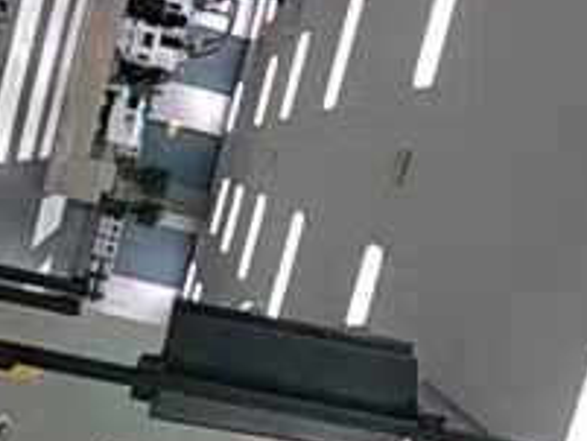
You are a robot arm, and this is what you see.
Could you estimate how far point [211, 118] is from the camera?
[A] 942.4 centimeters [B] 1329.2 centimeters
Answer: A
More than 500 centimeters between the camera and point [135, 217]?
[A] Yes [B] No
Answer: A
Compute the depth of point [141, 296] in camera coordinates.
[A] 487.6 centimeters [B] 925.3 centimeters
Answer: B
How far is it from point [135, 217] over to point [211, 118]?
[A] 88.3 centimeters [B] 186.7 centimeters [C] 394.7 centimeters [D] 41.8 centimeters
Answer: B
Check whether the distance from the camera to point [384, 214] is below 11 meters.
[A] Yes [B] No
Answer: A
